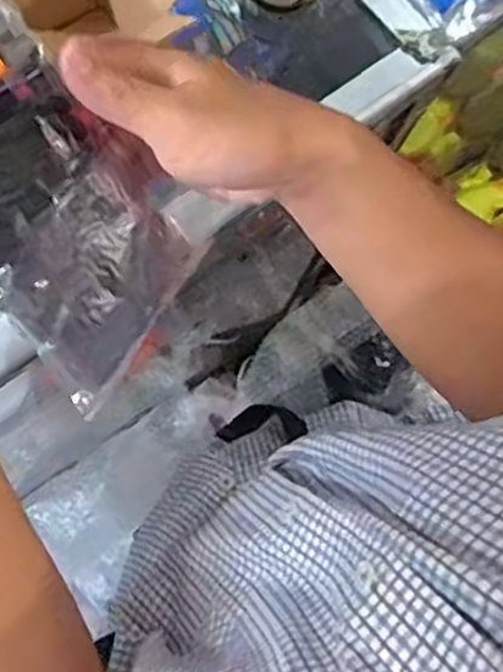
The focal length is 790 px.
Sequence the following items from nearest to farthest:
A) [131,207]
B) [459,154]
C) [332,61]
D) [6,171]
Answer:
[6,171]
[131,207]
[332,61]
[459,154]

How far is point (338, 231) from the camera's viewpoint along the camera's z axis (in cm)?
40.6

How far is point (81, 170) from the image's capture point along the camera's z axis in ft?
1.098

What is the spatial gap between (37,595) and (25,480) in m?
0.700

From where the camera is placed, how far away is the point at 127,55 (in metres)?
0.338

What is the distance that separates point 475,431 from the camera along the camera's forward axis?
355 mm

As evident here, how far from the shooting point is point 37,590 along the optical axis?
0.380 metres

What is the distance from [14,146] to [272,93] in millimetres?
118

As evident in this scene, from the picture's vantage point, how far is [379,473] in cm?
37.1

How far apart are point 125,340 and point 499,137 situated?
117.8cm

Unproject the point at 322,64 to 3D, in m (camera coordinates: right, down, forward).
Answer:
(0.054, -0.207, 0.599)

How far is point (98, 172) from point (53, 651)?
0.226 m

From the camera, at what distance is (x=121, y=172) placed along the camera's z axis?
35.3 centimetres

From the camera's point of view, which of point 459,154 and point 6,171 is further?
point 459,154

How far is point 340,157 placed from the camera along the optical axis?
36.1cm

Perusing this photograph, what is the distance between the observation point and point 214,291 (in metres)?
1.200

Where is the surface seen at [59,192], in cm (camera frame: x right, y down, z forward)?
(-8.2, -6.1, 32.8)

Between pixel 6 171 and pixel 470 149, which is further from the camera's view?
pixel 470 149

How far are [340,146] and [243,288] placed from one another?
0.841 meters

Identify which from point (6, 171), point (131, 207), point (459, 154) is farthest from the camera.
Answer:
point (459, 154)

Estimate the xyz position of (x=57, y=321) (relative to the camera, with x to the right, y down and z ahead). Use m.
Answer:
(-0.085, -0.006, 0.341)

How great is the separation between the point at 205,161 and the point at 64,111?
6.5 centimetres

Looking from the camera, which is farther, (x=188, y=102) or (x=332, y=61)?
(x=332, y=61)
